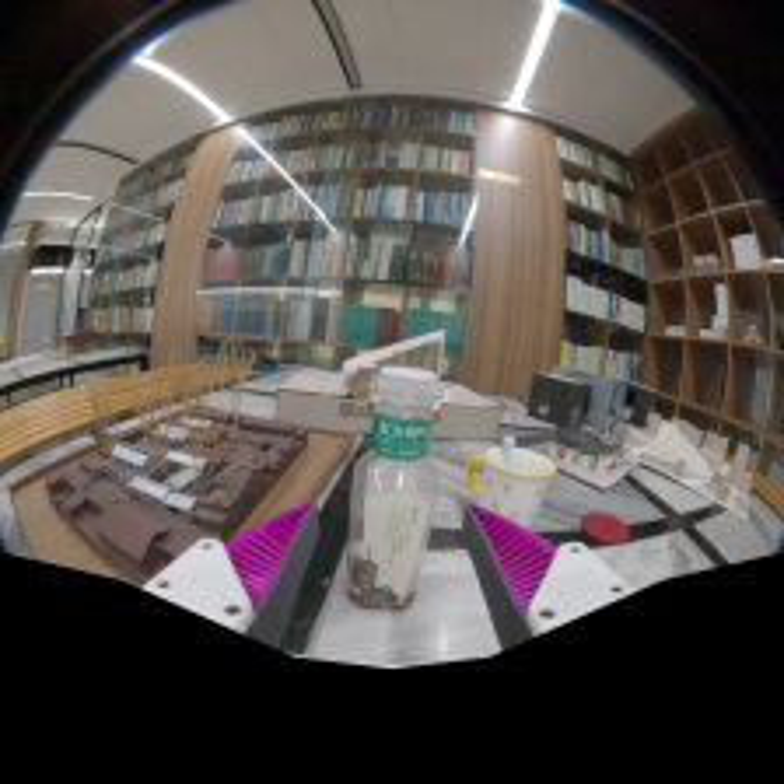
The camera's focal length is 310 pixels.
To pick up the bottle at (393,495), how wide is it across?
A) 12.2cm
B) 5.8cm
C) 8.4cm
B
The bottle at (393,495) or the white cup: which one is nearer the camera?
A) the white cup
B) the bottle
B
Could you work out the distance between the bottle at (393,495) and the white cup at (516,495)?
A) 37.5cm
B) 66.6cm
C) 118.4cm
D) 21.1cm
D
